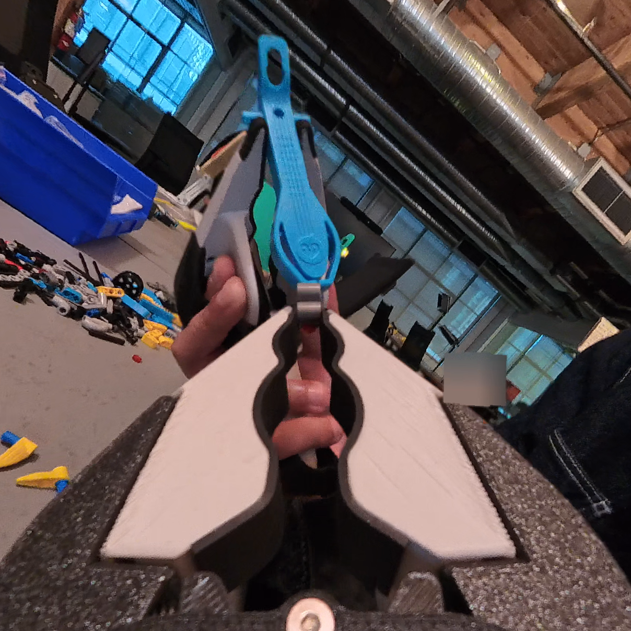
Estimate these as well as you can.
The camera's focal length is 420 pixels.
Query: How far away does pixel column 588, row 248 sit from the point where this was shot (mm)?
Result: 5075 millimeters or so.
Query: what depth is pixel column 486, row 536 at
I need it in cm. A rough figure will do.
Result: About 6 centimeters from the camera.
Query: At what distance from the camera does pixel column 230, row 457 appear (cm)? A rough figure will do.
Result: It's 8 centimeters away.
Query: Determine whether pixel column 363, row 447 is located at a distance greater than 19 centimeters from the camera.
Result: no
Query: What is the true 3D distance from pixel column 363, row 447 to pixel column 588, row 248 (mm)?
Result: Around 5993 millimeters, point to point.
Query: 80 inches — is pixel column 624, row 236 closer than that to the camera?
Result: no
